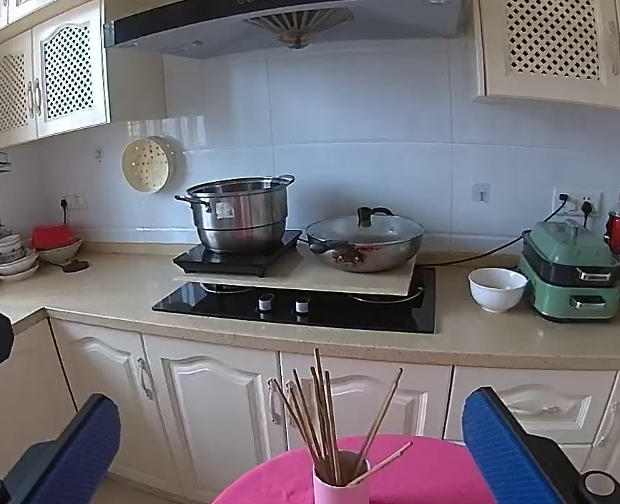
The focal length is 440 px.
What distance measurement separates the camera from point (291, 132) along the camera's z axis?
141.9cm

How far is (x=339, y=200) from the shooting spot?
4.727 ft

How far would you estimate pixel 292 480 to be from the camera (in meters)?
0.655

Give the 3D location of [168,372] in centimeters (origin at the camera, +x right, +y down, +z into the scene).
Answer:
(-38.4, 32.6, 112.4)

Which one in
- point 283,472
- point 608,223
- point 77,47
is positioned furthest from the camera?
point 77,47

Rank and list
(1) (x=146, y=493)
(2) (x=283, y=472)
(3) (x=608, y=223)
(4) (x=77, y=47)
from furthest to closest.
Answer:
(1) (x=146, y=493)
(4) (x=77, y=47)
(3) (x=608, y=223)
(2) (x=283, y=472)

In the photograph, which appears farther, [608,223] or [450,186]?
[450,186]

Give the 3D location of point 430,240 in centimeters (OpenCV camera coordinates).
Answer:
(38.9, -3.8, 139.2)

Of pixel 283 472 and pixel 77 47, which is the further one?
pixel 77 47

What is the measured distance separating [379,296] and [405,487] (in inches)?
22.89

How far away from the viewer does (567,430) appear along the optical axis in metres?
0.854

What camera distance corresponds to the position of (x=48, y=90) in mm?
1274

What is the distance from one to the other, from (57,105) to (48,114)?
55mm

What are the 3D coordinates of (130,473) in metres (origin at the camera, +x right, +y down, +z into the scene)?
(-0.648, 0.801, 1.357)

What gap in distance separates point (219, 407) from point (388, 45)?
3.846 feet

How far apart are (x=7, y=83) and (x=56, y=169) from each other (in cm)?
50.1

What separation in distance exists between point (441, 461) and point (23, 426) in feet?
3.948

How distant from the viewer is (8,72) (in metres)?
1.302

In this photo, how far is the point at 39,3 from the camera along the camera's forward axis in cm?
105.6

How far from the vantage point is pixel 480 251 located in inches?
53.15

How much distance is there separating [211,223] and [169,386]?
0.467 m

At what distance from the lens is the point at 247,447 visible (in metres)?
1.132

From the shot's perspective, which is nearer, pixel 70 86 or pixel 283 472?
pixel 283 472
